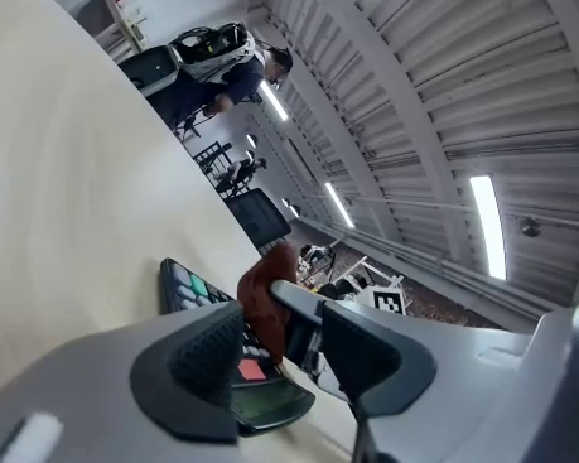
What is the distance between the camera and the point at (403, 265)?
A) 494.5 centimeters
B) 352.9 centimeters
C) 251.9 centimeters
B)
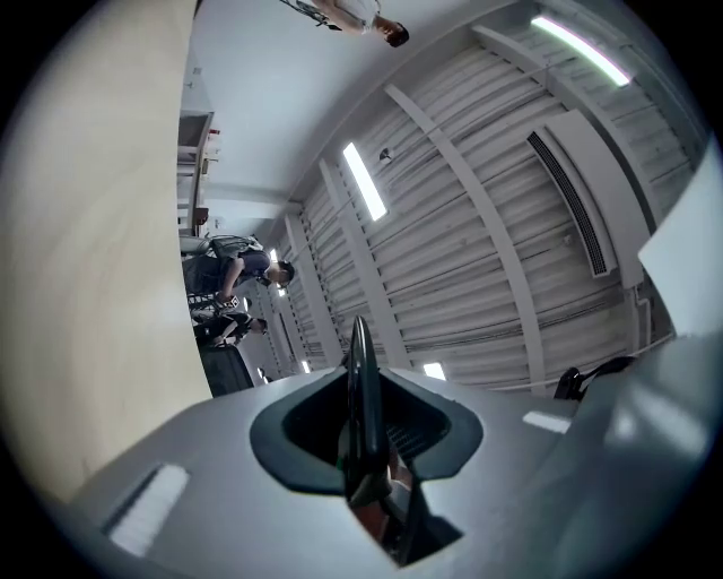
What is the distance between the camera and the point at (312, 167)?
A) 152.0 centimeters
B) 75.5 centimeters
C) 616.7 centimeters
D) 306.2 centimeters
D)
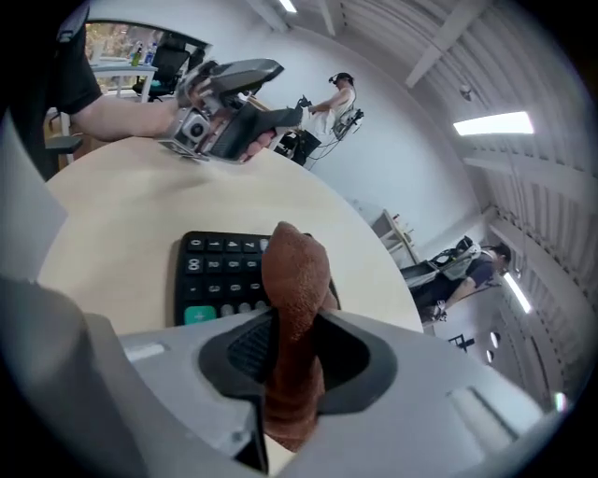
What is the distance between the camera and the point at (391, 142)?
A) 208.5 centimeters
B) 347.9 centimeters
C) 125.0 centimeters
A)
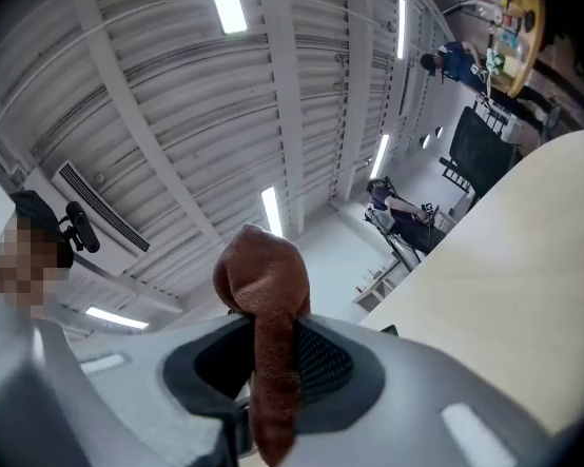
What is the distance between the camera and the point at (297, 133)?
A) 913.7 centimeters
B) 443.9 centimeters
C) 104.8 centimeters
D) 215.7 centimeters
D)
